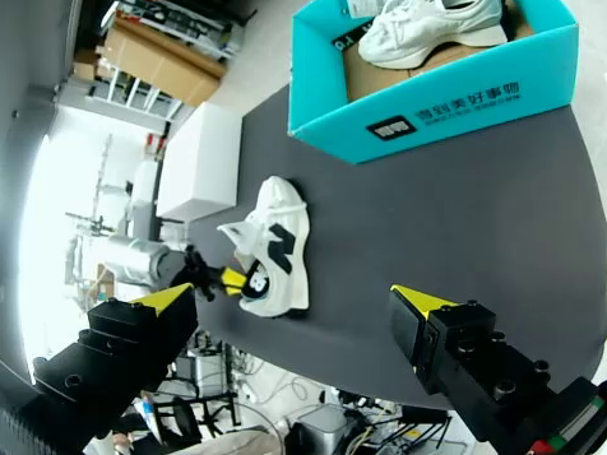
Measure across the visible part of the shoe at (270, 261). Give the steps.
Actual size ~ 23.9 cm
Edges: (258, 196), (281, 313)
Size in pixels = sqrt((281 - 258)**2 + (313 - 196)**2) = 119 px
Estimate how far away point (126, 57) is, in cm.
276.3
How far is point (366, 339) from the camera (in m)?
0.38
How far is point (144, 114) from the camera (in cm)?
446.9
